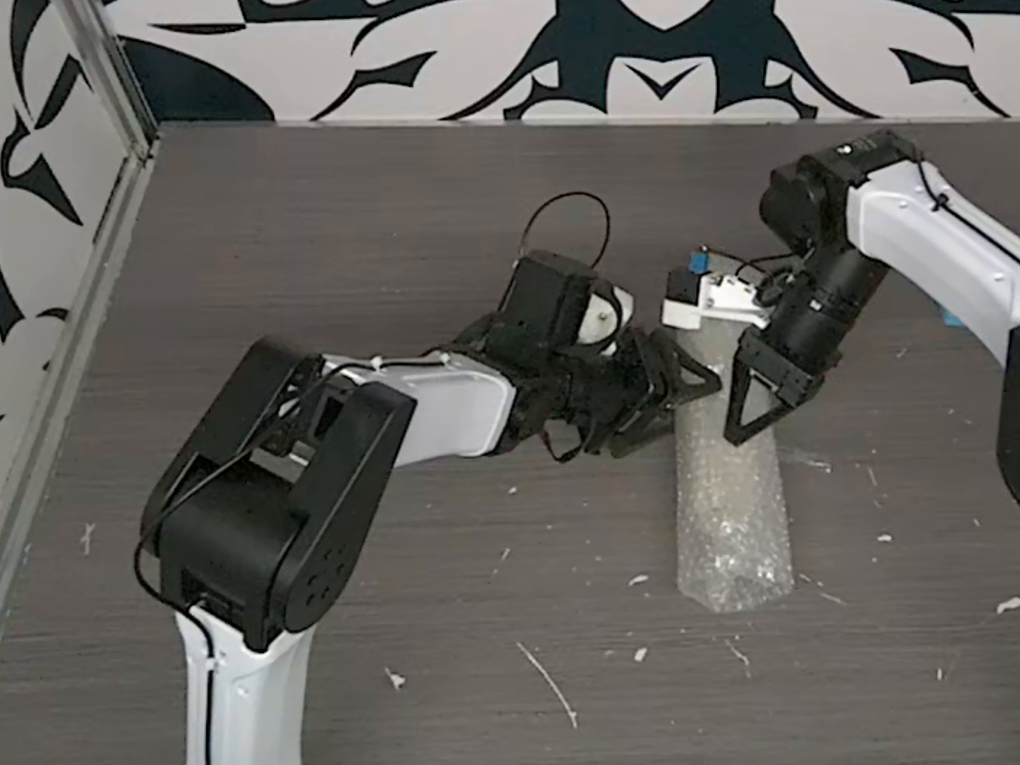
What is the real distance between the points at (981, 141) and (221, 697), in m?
0.984
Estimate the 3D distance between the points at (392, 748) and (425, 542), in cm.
16.1
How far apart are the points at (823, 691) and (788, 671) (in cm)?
3.0
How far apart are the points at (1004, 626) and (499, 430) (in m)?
0.456
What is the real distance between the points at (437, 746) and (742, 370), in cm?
36.6
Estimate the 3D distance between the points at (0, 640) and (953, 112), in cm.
106.8
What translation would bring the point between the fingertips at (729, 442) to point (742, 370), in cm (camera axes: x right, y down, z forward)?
0.7, -6.1, -2.9
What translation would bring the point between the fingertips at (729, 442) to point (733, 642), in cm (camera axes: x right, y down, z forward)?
0.2, 15.6, -1.8
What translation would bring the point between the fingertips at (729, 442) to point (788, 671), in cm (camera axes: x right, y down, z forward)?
4.3, 17.4, -3.1
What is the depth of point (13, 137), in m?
1.039
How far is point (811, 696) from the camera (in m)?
0.855
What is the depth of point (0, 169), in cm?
101.2
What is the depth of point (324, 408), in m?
0.585
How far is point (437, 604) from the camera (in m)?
0.892
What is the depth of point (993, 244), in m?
0.673
